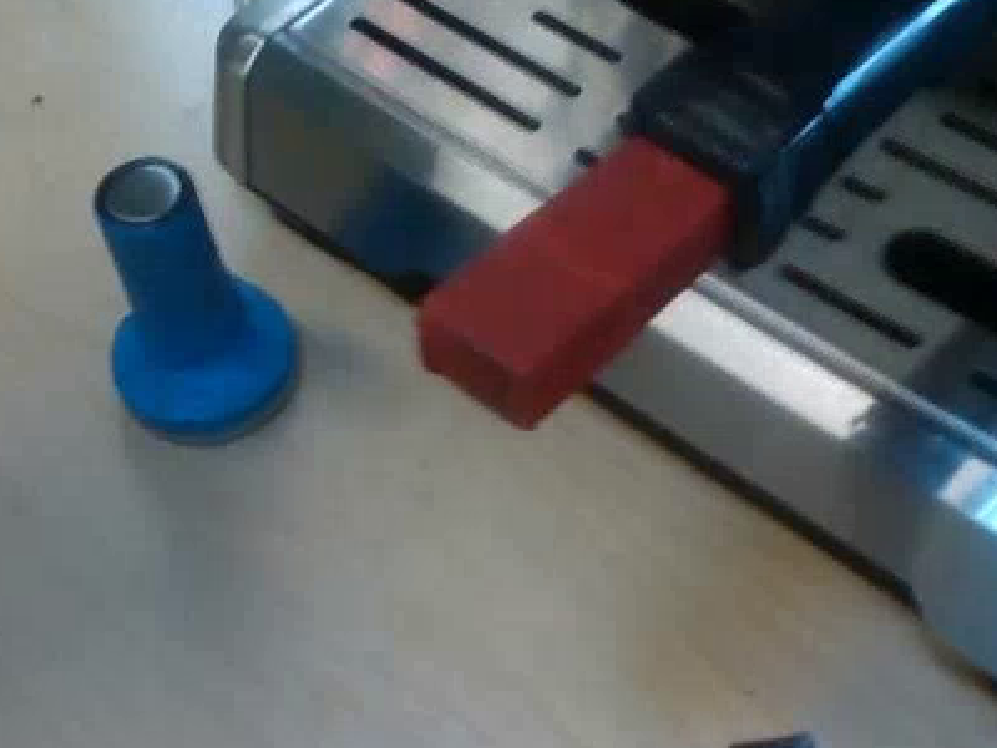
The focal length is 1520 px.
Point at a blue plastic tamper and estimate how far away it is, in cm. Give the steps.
Pixel: (193, 312)
Opposite edges: (95, 203), (253, 427)
Span in the image = sqrt((253 - 95)**2 + (427 - 203)**2) = 274 px
Real span ~ 7.2 cm
Depth = focal length * real span / span in the image = 1520 * 7.2 / 274 = 39.9 cm
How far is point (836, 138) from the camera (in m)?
0.231
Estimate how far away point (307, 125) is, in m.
0.403
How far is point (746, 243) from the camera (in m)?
0.231
